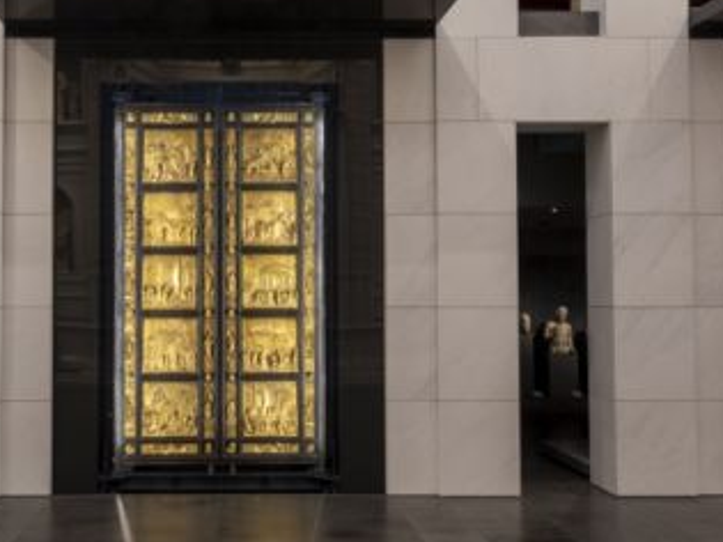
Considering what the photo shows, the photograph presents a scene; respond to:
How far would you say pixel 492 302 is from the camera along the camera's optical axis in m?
10.5

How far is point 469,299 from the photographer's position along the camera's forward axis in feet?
34.4

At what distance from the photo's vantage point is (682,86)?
10.9 m

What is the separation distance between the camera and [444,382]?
411 inches

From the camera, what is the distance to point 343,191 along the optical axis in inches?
410

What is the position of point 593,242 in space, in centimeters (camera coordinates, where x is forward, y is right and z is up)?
(1122, 236, 30)

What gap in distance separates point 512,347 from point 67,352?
4.38 meters

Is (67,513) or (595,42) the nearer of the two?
(67,513)

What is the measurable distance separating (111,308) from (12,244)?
116 cm

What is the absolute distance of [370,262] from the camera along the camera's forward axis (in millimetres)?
10400

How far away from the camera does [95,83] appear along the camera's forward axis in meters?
10.1

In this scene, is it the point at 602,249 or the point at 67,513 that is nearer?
the point at 67,513

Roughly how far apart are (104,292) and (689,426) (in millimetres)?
5902

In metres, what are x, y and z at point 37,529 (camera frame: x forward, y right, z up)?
(8.34, -2.68, -2.14)

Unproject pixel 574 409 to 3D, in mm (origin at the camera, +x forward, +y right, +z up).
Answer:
(15187, 2945, -1956)

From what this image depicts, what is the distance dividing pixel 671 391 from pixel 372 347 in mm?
2963

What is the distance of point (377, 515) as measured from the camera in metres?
9.26

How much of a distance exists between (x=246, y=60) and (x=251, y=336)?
278 centimetres

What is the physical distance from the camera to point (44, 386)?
9913 mm

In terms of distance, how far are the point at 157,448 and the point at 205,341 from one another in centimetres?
119
